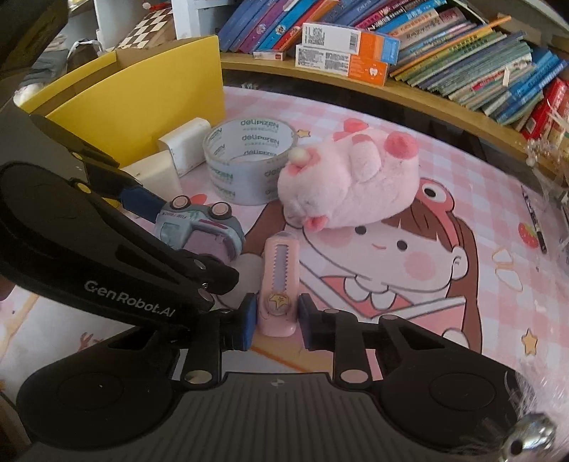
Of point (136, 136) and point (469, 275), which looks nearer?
point (469, 275)

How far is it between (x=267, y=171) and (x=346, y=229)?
3.10 inches

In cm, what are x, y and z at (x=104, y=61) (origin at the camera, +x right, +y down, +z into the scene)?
(-28.6, -29.3, 30.2)

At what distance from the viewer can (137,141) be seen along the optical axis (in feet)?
0.724

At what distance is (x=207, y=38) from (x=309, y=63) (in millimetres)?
186

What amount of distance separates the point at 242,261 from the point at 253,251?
1.1cm

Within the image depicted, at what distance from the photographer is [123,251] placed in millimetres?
75

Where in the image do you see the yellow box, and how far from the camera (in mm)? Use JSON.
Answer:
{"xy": [142, 92], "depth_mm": 199}

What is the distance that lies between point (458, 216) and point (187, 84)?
31.4 centimetres

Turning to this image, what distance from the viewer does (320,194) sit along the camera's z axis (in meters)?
0.169

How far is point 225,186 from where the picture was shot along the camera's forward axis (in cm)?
21.5

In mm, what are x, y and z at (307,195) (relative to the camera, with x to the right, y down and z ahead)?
(21, -27, 172)

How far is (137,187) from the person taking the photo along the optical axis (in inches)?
6.21

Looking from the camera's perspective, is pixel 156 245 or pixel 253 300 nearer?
pixel 156 245

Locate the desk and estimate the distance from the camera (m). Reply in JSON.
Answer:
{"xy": [462, 220], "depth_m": 0.215}

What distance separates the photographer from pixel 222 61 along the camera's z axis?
410mm

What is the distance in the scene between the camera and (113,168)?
0.469ft

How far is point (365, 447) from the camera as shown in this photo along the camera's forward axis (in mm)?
35

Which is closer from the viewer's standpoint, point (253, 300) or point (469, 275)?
point (253, 300)

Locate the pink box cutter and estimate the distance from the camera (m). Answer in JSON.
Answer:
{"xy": [281, 284], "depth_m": 0.152}
